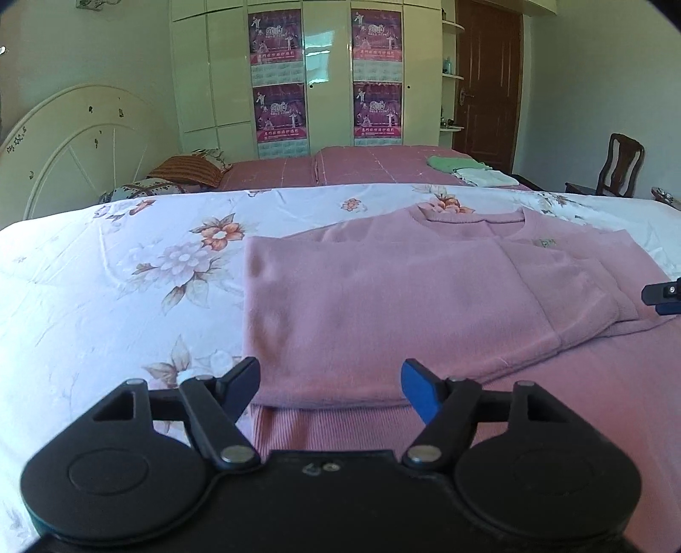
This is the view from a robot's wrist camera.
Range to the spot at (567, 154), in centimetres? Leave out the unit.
213
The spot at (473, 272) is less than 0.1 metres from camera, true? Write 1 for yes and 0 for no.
0
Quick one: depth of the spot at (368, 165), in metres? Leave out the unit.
1.43
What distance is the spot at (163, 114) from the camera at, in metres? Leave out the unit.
1.65
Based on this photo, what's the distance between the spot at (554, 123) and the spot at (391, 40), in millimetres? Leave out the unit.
1752
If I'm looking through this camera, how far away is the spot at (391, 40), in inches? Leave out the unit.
70
